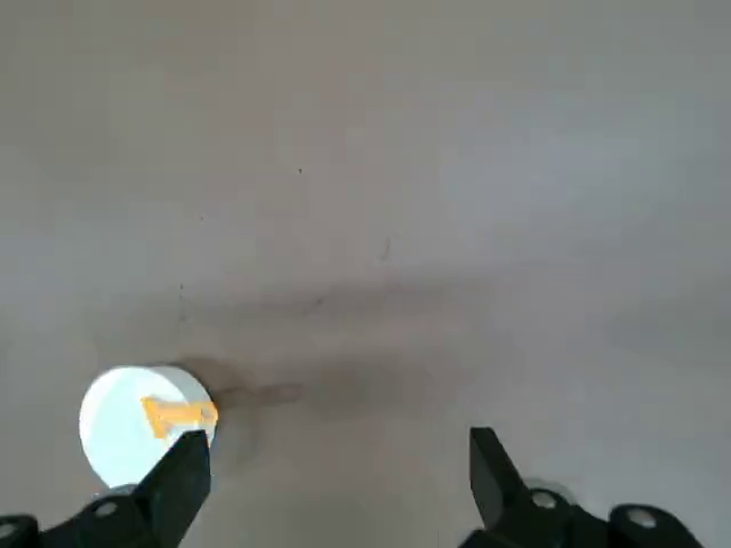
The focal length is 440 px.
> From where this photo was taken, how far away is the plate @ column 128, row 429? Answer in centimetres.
41.6
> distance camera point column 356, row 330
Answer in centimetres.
38.1
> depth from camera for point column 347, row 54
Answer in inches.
14.1
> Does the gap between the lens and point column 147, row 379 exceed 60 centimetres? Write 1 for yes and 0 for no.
0
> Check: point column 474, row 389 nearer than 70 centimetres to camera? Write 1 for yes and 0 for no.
1
